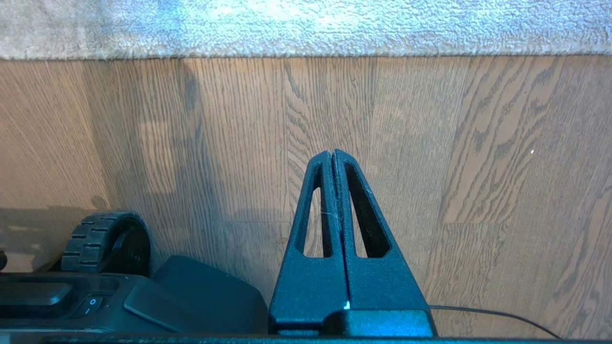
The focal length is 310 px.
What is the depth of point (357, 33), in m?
0.392
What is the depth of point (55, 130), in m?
0.470
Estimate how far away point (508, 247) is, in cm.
53.7
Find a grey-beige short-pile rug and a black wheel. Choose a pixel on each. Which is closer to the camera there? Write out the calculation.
Grey-beige short-pile rug: pixel (51, 29), depth ≈ 39.5 cm
Black wheel: pixel (109, 245), depth ≈ 44.3 cm
Depths: 39.5 < 44.3
Answer: grey-beige short-pile rug
